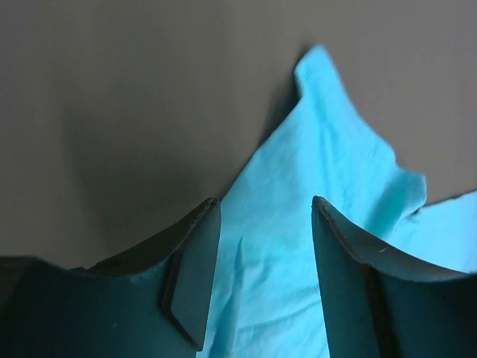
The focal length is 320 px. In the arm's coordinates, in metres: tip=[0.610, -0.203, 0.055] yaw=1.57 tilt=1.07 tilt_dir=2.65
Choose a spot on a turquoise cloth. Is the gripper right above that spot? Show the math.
Turquoise cloth: at (324, 171)
Going straight down, the gripper lands at: (237, 201)
Offset right in the image ≈ 0.068 m
Offset up in the image ≈ 0.015 m
Image right, in the arm's axes = (cos(yaw), sin(yaw)) = (cos(1.57), sin(1.57)) = (0.001, 1.000)
Image up, in the arm's axes = (-sin(yaw), cos(yaw)) = (-1.000, 0.001)
Move = offset right * image right + offset up * image up = 0.068 * (0.001, 1.000) + 0.015 * (-1.000, 0.001) = (-0.015, 0.068) m
New position = tip + move = (0.610, -0.203) + (-0.015, 0.068) = (0.595, -0.135) m
Length of the move = sqrt((-0.015)^2 + 0.068^2) = 0.070 m
Lined up (within 0.02 m)? 0.070 >= 0.02, so no
